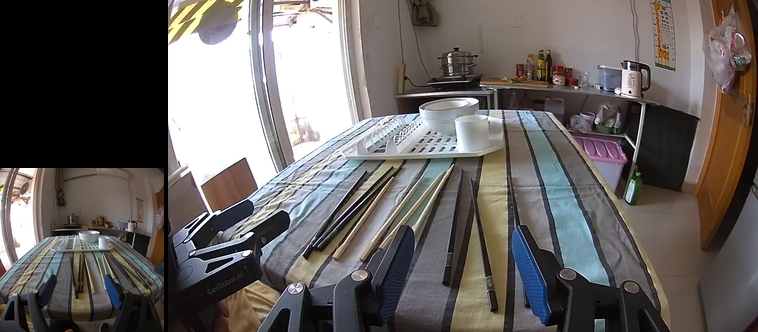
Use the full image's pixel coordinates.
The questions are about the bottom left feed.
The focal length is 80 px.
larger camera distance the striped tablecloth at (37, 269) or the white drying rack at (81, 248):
The white drying rack.
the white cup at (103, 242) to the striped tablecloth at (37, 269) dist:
34.9 centimetres.
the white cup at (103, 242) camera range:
41.1 centimetres.
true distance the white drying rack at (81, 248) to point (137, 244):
166.6 centimetres.
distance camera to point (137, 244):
146.6 centimetres.
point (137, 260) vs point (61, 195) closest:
Point (137, 260).
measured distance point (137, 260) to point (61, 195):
184.3 centimetres.
